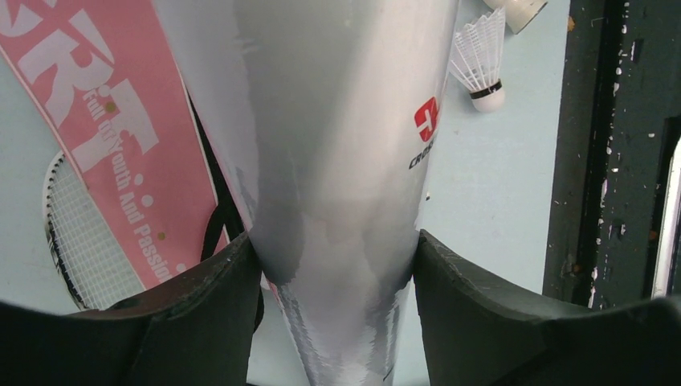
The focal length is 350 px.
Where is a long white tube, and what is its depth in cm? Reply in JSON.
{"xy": [313, 74], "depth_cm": 5.8}
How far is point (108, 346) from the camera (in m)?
0.050
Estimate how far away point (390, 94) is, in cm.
6.4
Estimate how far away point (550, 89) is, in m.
0.304
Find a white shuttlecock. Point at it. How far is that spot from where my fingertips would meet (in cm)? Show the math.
Where the fingertips would meet: pixel (338, 235), depth ≈ 14.9 cm
White shuttlecock: pixel (474, 66), depth ≈ 28.1 cm
Forward = object depth - fingertip depth = 28.1 - 14.9 = 13.2 cm
Right of the fingertips ≈ 11.0 cm
Down from the fingertips ≈ -12.2 cm
Total distance = √(forward² + right² + down²) = √(13.2² + 11.0² + (-12.2)²) = 21.1 cm
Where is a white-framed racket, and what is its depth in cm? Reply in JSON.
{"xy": [93, 265], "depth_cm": 40.9}
